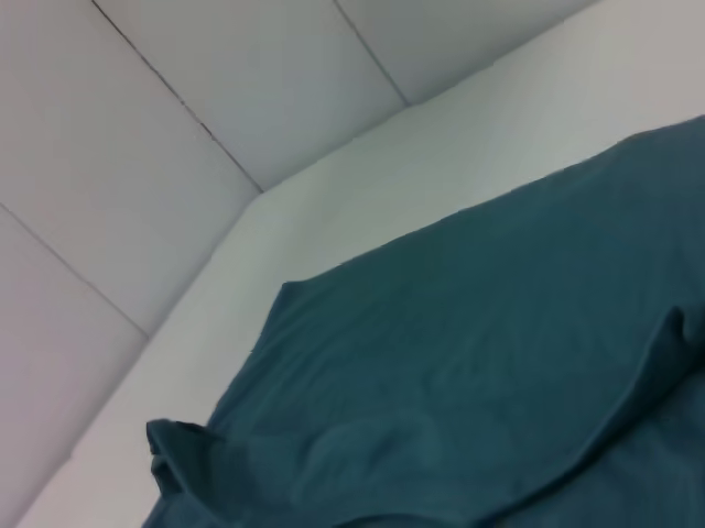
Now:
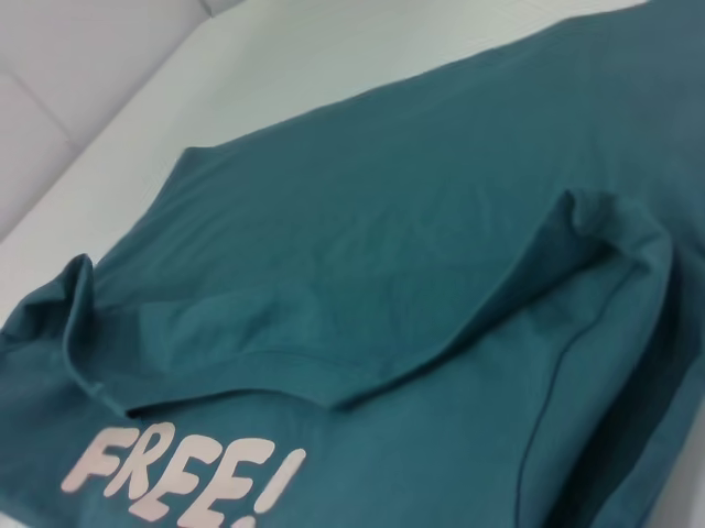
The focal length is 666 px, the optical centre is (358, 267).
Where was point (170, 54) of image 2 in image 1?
[223, 234]
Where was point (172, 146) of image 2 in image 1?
[233, 337]
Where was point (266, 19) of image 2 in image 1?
[312, 194]
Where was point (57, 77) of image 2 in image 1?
[119, 274]
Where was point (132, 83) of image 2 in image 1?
[189, 267]
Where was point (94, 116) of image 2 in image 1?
[155, 305]
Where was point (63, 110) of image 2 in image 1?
[125, 305]
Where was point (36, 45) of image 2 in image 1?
[98, 248]
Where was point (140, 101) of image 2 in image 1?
[198, 285]
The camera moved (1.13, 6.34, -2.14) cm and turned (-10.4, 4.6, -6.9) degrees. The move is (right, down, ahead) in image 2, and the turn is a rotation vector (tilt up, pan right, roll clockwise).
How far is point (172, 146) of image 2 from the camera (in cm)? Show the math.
Match in image 1: (233, 337)
Lens distortion: small
With the camera's turn undone = (233, 337) rotated by (10.4, -4.6, 6.9) degrees = (176, 197)
Parallax in y = 197 - 146 = 51 px
Pixels from centre = 197 - 267 = -70 px
Depth = (focal length * move down - pixels from centre * move ahead) / parallax = (666 * 6.34 - (-70) * (-2.14)) / 51 = (4222.44 - 149.8) / 51 = 4072.64 / 51 = 79.9 cm
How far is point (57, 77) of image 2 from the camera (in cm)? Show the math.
Match in image 1: (119, 274)
Lens distortion: small
With the camera's turn undone = (119, 274) rotated by (10.4, -4.6, 6.9) degrees = (60, 116)
Parallax in y = 116 - 77 = 39 px
Pixels from centre = 116 - 267 = -151 px
Depth = (focal length * move down - pixels from centre * move ahead) / parallax = (666 * 6.34 - (-151) * (-2.14)) / 39 = (4222.44 - 323.14) / 39 = 3899.3 / 39 = 100.0 cm
